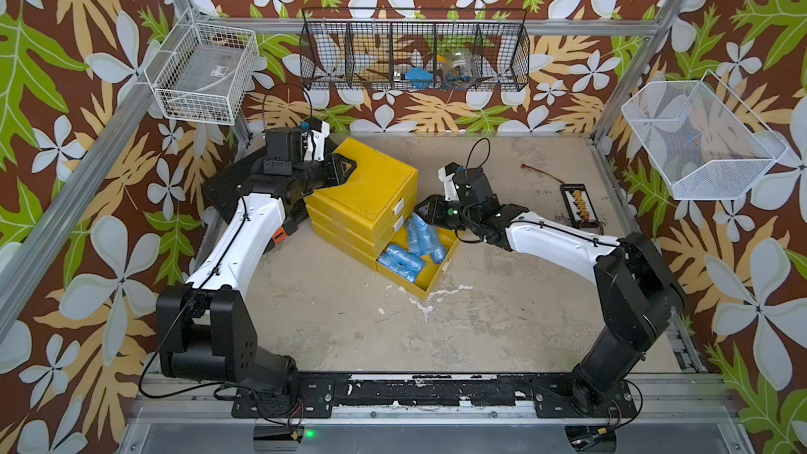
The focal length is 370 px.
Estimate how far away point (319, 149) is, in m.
0.751
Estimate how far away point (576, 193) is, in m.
1.063
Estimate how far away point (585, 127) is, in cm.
125.8
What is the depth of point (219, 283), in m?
0.447
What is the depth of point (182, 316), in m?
0.414
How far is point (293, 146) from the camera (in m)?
0.663
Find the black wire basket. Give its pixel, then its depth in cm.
(370, 48), 98.2 cm
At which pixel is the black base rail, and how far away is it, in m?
(482, 395), 0.767 m
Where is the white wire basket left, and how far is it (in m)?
(199, 70), 0.871 m
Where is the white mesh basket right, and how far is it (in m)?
(675, 120), 0.913 m
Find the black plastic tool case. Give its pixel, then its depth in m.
(248, 175), 0.626 m
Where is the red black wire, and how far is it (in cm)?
(523, 165), 114.4 cm
